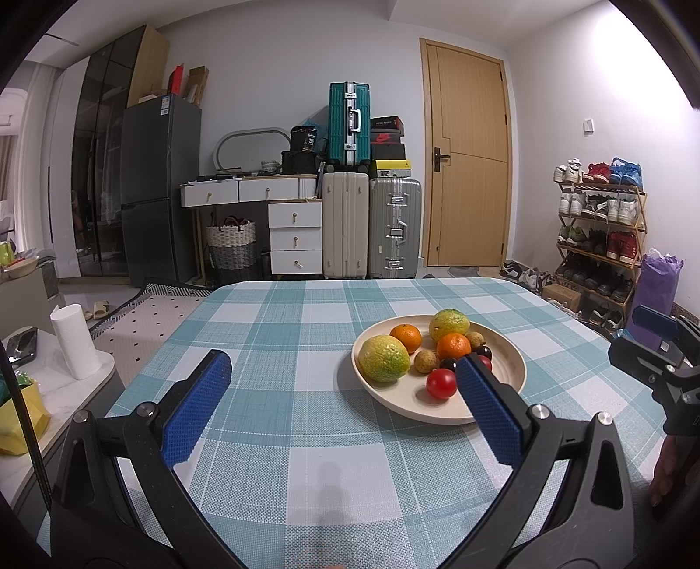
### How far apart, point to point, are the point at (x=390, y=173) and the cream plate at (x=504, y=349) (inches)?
82.8 inches.

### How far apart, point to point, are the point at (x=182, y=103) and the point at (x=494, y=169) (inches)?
146.2 inches.

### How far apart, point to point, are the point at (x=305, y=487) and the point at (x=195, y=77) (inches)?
148.5 inches.

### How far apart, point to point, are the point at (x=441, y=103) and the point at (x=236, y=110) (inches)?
95.2 inches.

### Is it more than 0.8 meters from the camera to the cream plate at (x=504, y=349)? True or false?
False.

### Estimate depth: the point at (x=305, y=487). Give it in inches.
7.0 inches.

